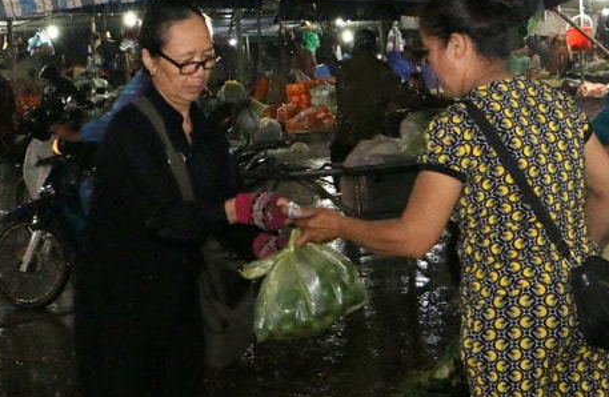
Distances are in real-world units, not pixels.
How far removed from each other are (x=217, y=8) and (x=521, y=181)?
10704 mm

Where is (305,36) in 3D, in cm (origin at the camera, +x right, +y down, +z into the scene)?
(3, -361, 2902)

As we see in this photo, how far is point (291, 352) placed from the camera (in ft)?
27.7

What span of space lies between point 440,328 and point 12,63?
15553 mm

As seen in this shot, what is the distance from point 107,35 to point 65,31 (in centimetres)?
73

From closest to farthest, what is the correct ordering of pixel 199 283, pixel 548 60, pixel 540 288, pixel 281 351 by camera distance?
pixel 540 288, pixel 199 283, pixel 281 351, pixel 548 60

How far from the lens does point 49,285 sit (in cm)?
1010

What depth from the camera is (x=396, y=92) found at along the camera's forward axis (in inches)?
494

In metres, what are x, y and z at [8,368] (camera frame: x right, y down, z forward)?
(-1.90, 1.09, 8.31)

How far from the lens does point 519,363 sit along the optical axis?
140 inches

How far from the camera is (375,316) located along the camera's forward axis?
9.24 meters

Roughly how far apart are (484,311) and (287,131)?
19.9 meters

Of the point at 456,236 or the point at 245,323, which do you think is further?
the point at 456,236

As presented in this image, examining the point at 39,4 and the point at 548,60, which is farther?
the point at 548,60

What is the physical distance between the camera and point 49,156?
1028 centimetres

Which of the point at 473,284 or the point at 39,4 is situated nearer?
the point at 473,284

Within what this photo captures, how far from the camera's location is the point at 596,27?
27517mm

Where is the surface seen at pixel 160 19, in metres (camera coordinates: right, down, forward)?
(-0.43, -0.53, 3.87)

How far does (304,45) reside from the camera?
1142 inches

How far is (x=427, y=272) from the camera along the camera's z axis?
1083cm

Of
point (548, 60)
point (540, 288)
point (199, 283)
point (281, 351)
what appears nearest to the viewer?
point (540, 288)

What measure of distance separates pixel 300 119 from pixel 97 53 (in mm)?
3941

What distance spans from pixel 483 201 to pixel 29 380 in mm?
5057
